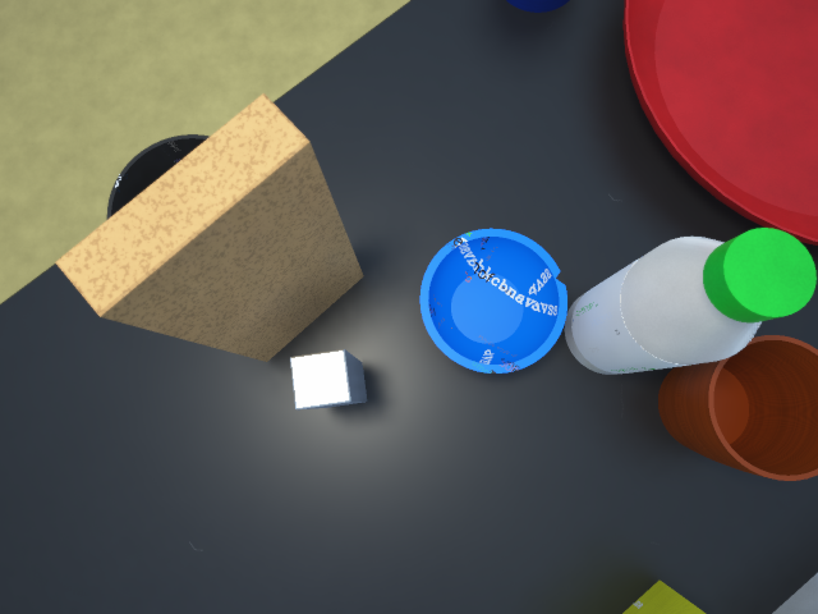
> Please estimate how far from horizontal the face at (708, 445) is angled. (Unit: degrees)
86
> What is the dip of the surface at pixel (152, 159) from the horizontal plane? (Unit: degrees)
90
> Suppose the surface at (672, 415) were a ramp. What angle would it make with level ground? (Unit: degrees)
83
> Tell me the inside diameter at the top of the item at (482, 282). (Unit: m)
0.07
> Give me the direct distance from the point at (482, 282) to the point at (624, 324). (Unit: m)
0.10
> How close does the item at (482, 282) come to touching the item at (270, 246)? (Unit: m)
0.04
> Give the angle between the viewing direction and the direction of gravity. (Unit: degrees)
10
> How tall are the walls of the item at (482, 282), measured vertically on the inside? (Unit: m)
0.03
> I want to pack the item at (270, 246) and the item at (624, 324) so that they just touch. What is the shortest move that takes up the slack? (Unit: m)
0.12
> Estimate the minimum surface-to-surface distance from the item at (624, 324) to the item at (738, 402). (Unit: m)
0.01
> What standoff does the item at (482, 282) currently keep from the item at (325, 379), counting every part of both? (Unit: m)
0.04
